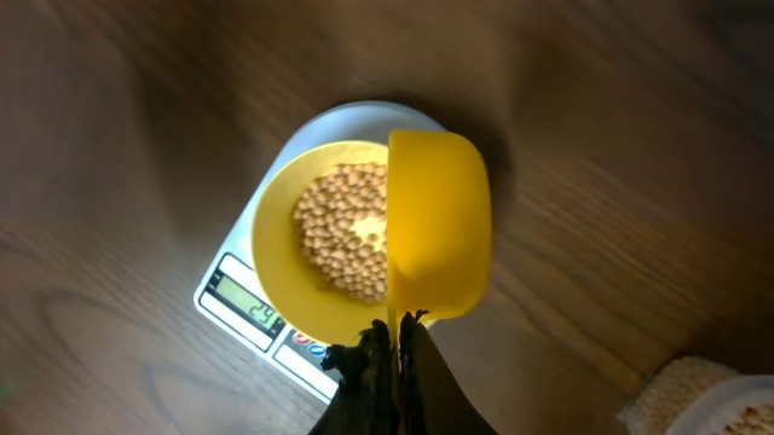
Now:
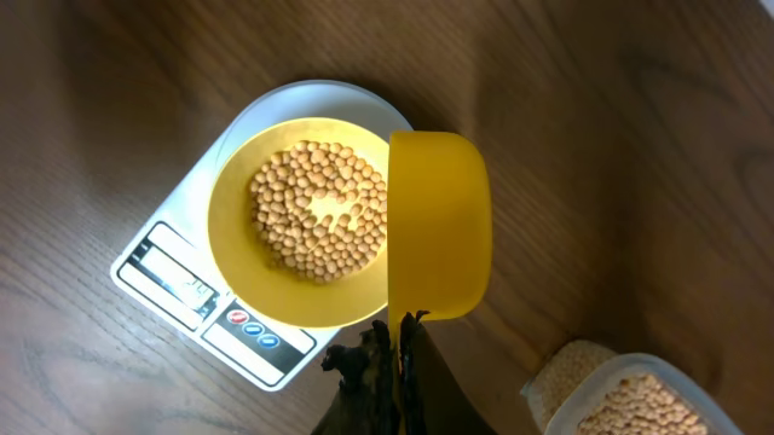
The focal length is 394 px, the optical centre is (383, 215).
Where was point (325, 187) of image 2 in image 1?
[365, 208]
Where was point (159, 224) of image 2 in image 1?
[226, 255]
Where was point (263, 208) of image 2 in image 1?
[308, 233]
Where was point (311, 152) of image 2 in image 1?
[347, 175]
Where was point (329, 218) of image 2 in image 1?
[373, 236]
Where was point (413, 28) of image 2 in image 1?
[443, 34]
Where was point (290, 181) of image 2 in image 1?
[331, 205]
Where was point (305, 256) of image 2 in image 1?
[353, 277]
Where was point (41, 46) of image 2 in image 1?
[130, 114]
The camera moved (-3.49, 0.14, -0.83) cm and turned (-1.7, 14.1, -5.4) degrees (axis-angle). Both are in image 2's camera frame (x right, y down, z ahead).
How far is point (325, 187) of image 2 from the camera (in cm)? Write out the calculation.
Match in image 1: (365, 208)
Lens distortion: small
Corrected for the turn = (365, 208) rotated by (1.7, -14.1, 5.4) degrees = (266, 189)
Parallax in x = 266 − 325 = -59 px
Pixels from centre = 266 − 383 = -117 px
Depth = (focal length × move right − pixels from centre × move ahead) / parallax = (394 × (-3.49) − (-117) × (-0.83)) / (-59) = (-1375.06 − 97.11) / (-59) = -1472.17 / (-59) = 25.0 cm
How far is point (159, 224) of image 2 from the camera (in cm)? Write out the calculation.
Match in image 1: (226, 255)
Lens distortion: small
Corrected for the turn = (226, 255) rotated by (1.7, -14.1, 5.4) degrees = (96, 226)
Parallax in x = 96 − 159 = -63 px
Pixels from centre = 96 − 383 = -287 px
Depth = (focal length × move right − pixels from centre × move ahead) / parallax = (394 × (-3.49) − (-287) × (-0.83)) / (-63) = (-1375.06 − 238.21) / (-63) = -1613.27 / (-63) = 25.6 cm
